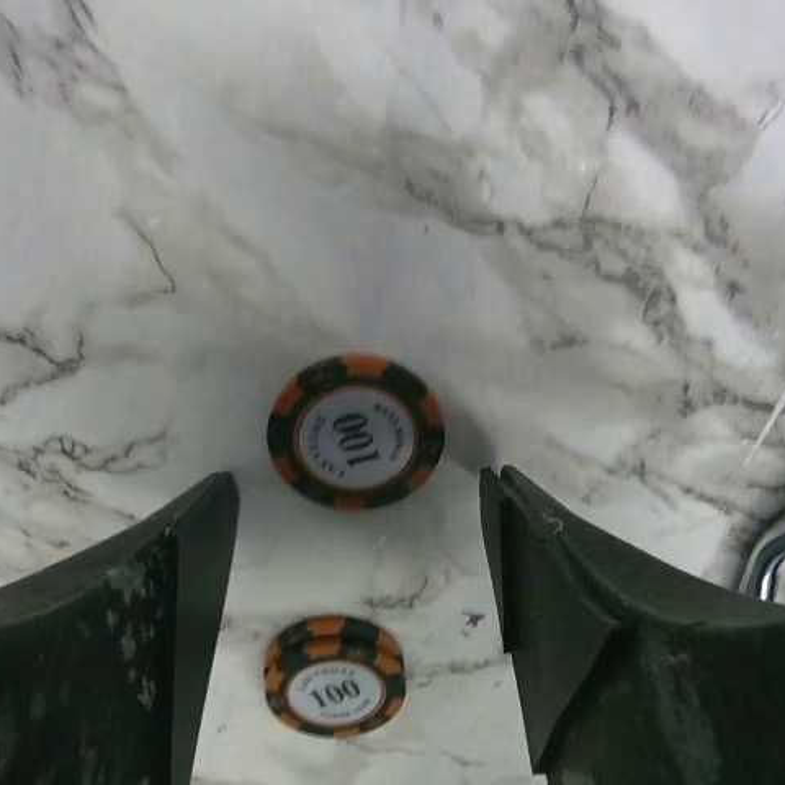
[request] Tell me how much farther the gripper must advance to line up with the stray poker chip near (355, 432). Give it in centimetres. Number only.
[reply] 0.7
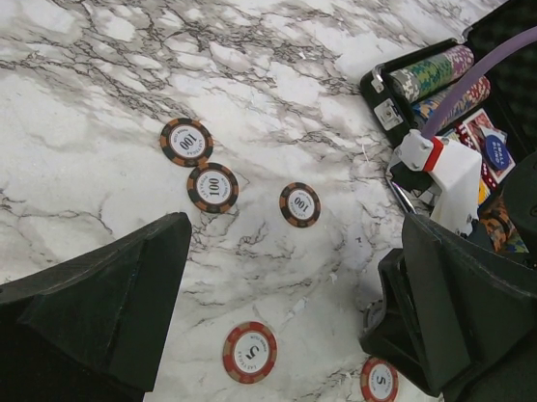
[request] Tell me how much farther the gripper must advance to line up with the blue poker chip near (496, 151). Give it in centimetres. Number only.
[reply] 24.7
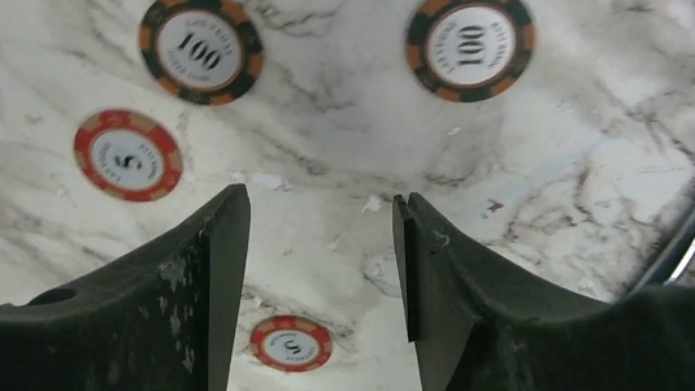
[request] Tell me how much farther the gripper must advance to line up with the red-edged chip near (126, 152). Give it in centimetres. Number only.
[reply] 3.7
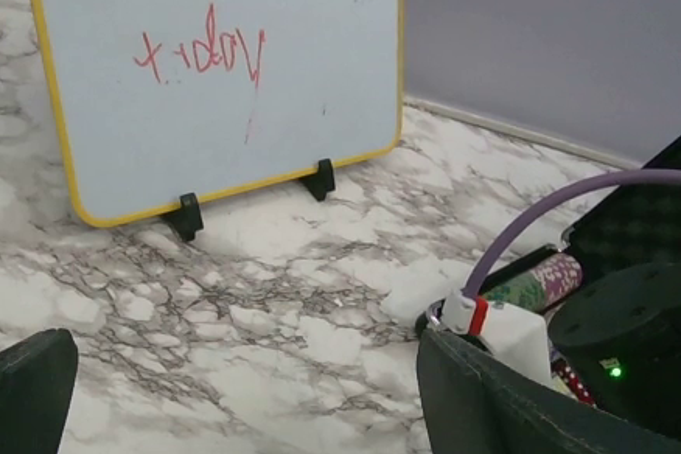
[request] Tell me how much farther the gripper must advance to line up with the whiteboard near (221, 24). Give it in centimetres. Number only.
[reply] 37.6
